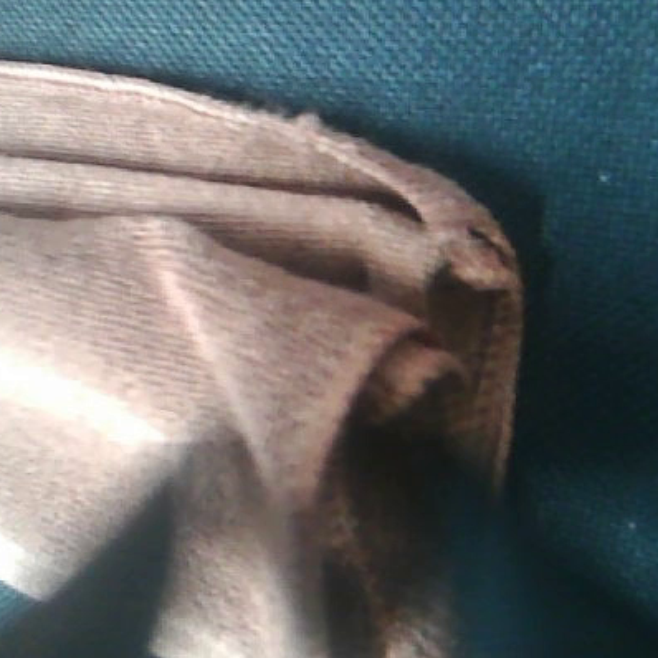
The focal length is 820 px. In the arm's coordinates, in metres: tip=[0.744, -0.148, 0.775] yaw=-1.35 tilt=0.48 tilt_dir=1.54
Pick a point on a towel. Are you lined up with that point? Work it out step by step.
Towel: pixel (25, 314)
Where the gripper would land: (371, 434)
Offset right in the image: about -0.046 m
Offset up in the image: about 0.024 m
Image right, in the arm's axes = (cos(yaw), sin(yaw)) = (cos(-1.35), sin(-1.35)) = (0.219, -0.976)
Image up, in the arm's axes = (-sin(yaw), cos(yaw)) = (0.976, 0.219)
Move = offset right * image right + offset up * image up = -0.046 * (0.219, -0.976) + 0.024 * (0.976, 0.219) = (0.013, 0.050) m
New position = tip + move = (0.744, -0.148) + (0.013, 0.050) = (0.757, -0.098) m
Distance to move = sqrt(0.013^2 + 0.050^2) = 0.052 m
Lined up (within 0.02 m)? 0.052 >= 0.02, so no
